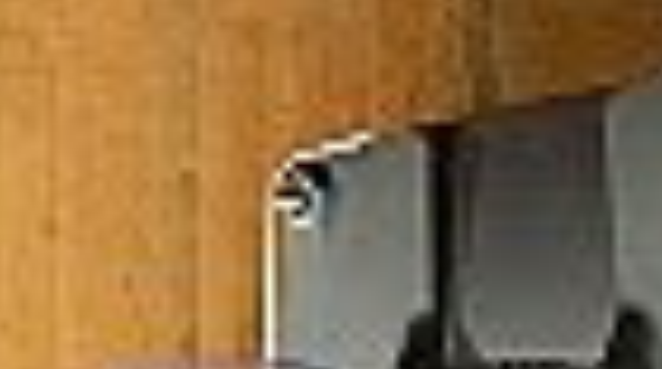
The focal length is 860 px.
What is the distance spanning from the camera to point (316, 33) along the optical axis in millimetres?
1328

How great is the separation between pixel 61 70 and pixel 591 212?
4.747 feet

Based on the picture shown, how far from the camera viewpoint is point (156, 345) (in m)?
1.638

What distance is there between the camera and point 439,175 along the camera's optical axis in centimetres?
84.2

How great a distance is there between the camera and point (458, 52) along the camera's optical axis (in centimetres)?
113.9

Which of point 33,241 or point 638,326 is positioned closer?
point 638,326

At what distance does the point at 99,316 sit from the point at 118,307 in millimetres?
69

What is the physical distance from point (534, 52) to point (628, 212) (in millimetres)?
427

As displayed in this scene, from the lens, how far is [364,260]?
872mm

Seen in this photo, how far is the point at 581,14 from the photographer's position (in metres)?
1.012

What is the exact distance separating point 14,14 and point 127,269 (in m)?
0.748

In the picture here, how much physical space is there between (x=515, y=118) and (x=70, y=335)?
1.307m

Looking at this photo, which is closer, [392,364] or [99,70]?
[392,364]

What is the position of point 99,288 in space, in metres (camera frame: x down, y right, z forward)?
(0.198, -0.446, 1.788)

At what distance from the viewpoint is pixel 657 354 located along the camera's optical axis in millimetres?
654

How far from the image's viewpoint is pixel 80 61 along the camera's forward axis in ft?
6.090

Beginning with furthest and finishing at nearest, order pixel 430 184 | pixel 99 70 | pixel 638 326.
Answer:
pixel 99 70
pixel 430 184
pixel 638 326

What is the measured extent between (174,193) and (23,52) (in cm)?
66.7

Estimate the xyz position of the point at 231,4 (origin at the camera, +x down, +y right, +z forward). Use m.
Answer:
(-0.311, -0.168, 1.480)

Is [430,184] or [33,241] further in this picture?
[33,241]

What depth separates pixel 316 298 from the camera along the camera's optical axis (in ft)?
3.002

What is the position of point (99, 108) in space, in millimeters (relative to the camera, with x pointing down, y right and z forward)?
(-158, -462, 1801)

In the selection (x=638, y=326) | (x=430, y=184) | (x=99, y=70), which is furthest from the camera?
(x=99, y=70)
